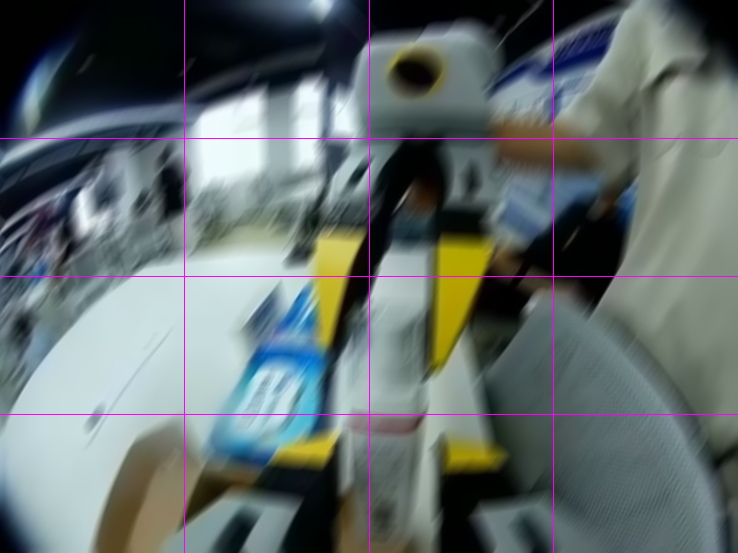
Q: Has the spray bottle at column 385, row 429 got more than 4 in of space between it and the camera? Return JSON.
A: {"result": false}
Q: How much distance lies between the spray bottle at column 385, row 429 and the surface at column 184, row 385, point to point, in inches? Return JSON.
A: {"result_in": 15.3}
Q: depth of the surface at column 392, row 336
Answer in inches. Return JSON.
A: {"result_in": 3.3}
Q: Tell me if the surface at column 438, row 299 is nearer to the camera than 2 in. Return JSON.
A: {"result": false}
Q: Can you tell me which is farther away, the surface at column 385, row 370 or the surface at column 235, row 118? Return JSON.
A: {"result": "surface at column 235, row 118"}
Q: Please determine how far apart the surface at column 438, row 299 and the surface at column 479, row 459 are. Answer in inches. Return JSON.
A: {"result_in": 2.4}
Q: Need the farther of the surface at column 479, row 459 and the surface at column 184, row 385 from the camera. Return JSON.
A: {"result": "surface at column 184, row 385"}
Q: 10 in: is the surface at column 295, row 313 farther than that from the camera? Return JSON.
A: {"result": true}
